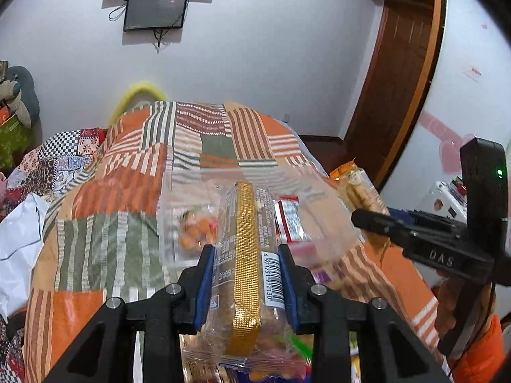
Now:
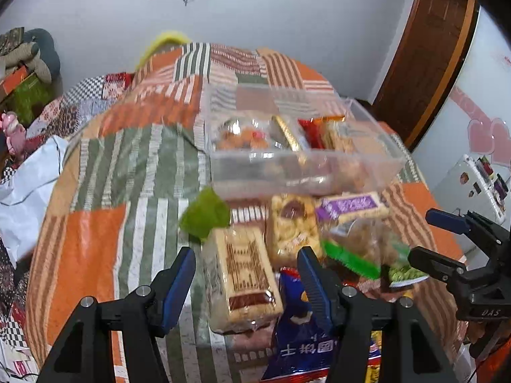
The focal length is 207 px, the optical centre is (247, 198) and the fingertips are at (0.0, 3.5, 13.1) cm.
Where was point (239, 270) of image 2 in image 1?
[195, 364]
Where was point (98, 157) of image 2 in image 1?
[74, 240]
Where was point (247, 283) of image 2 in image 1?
[202, 372]
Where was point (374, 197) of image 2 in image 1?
[327, 271]
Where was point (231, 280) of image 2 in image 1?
[189, 370]
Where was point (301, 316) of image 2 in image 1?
out of view
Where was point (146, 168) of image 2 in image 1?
[116, 257]
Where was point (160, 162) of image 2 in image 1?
[128, 251]
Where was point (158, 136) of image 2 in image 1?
[124, 224]
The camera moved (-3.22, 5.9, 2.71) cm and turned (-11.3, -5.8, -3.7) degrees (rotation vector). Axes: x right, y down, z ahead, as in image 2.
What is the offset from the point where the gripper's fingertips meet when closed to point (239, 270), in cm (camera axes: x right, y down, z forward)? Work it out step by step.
Same point in image 1: (195, 364)
Lens distortion: too large to triangulate
Depth ~ 13.0 cm
Right of the camera ~ -0.5 cm
Down from the camera ~ 4.8 cm
From the fingertips = (right, down, depth) - fingertips = (-0.5, 4.8, 13.0) - (0.0, 3.5, 13.1) = (-0.5, 1.3, -0.1) cm
Between the fingers? maybe
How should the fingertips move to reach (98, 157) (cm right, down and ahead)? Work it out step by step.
Same point in image 1: (74, 240)
Lens distortion: too large to triangulate
Depth ~ 24.1 cm
Right of the camera ~ -21.8 cm
Down from the camera ~ -5.9 cm
From the fingertips = (right, down, depth) - fingertips = (-21.8, -5.9, 24.1) - (0.0, 3.5, 13.1) = (-21.8, -9.4, 11.0) cm
Between the fingers? no
